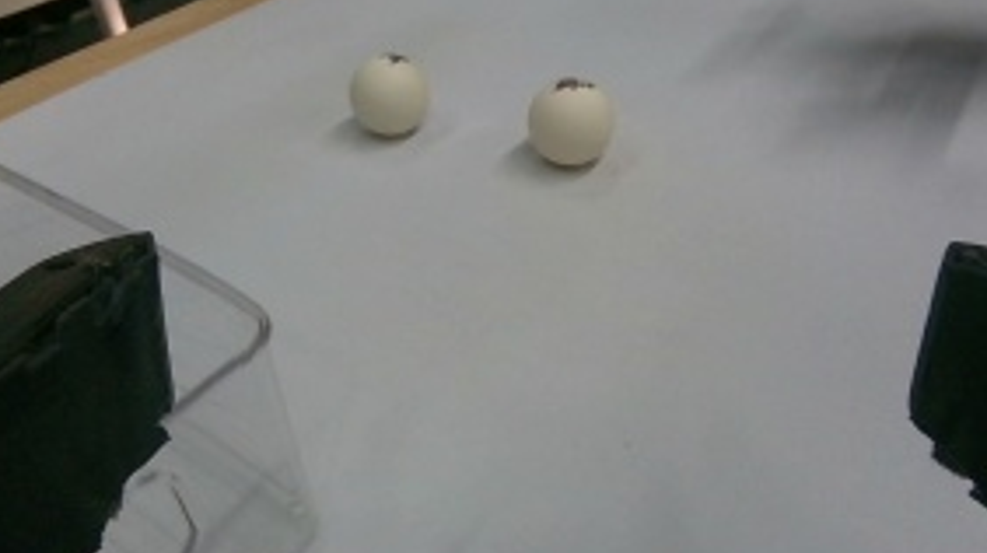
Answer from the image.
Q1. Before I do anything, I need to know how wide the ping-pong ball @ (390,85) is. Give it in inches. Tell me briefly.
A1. The estimated width of the ping-pong ball @ (390,85) is 1.5 in.

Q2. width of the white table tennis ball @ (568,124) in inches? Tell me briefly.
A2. Edge to edge, the white table tennis ball @ (568,124) spans 1.5 in.

